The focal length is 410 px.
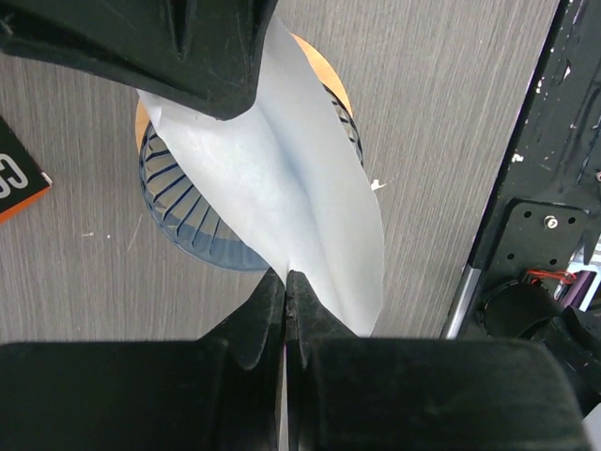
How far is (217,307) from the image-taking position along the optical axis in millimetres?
376

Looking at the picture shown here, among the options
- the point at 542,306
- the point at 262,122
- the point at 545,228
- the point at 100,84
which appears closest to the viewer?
the point at 262,122

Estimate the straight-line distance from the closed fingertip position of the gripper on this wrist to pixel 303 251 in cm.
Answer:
1.2

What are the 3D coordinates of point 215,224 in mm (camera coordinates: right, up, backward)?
(-39, 1, -186)

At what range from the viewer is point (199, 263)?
35.7cm

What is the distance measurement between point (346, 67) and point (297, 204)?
0.192m

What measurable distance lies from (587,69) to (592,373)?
220 mm

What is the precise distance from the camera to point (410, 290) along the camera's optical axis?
1.246 ft

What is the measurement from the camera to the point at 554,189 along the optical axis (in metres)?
0.345

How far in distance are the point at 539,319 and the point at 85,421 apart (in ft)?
1.153

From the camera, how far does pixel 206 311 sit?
0.377m

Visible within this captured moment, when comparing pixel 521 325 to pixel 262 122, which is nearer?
pixel 262 122

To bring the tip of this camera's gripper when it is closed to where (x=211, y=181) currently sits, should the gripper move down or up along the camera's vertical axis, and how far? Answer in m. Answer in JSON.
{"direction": "up", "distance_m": 0.033}

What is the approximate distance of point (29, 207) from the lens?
12.97 inches

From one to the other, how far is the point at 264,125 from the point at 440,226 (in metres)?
0.262

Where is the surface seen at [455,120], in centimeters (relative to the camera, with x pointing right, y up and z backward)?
(12.2, 8.2, -32.0)

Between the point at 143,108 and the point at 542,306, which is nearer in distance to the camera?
the point at 143,108

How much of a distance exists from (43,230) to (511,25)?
402mm

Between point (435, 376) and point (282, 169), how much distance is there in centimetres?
11.4

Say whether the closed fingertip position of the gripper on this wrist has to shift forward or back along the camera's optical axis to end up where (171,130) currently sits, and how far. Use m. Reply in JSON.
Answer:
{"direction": "back", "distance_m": 0.030}

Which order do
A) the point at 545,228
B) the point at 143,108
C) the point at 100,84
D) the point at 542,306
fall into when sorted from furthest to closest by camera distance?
the point at 545,228
the point at 542,306
the point at 100,84
the point at 143,108

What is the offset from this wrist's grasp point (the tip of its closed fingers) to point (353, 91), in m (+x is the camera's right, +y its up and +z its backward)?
(0.046, 0.120, -0.158)

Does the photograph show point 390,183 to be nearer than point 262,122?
No

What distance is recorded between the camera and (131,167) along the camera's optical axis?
0.321 meters

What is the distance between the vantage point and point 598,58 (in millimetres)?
306

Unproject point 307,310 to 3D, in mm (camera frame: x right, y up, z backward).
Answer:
(2, -21, -101)

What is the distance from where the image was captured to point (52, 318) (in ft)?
1.222
